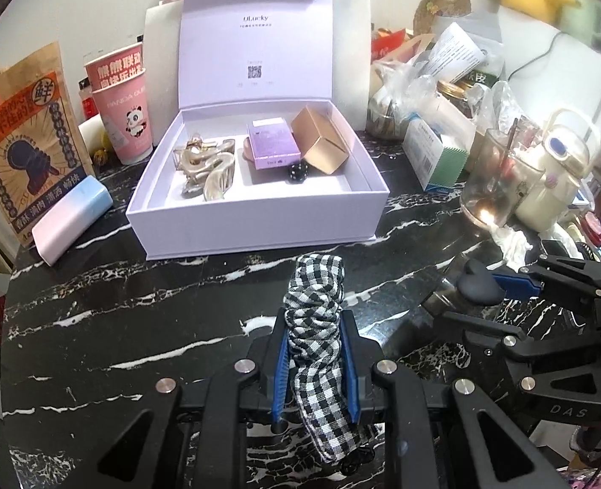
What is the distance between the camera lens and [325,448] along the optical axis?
7.5cm

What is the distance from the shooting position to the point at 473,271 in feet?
0.426

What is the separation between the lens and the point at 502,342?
9.1 centimetres

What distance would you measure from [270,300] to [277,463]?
126 mm

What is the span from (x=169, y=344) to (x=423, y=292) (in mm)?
219

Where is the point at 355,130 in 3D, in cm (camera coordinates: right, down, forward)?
(8.7, -18.5, 38.6)

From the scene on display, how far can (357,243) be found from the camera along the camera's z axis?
0.809 ft

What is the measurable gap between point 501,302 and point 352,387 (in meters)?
0.112

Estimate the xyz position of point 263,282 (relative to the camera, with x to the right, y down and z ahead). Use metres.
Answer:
(-0.031, 0.031, 0.215)

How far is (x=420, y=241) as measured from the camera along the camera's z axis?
253mm

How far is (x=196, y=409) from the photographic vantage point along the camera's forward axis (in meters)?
0.063

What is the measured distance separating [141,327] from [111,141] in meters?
0.287

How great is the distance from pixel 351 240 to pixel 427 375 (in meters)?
0.141

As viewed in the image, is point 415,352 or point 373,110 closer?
point 415,352

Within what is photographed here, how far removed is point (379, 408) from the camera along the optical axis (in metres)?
0.063

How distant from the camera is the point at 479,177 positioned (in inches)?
9.67

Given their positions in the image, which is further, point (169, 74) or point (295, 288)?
point (169, 74)

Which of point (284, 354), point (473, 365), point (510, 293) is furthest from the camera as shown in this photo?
point (473, 365)

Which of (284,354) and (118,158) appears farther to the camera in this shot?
(118,158)

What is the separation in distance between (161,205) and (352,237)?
0.674 ft

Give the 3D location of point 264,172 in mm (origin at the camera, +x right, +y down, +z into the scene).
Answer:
(-45, -88, 305)

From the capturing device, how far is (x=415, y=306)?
0.205 meters

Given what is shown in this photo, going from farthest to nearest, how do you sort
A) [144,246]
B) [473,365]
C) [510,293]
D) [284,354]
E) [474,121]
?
1. [474,121]
2. [144,246]
3. [473,365]
4. [510,293]
5. [284,354]
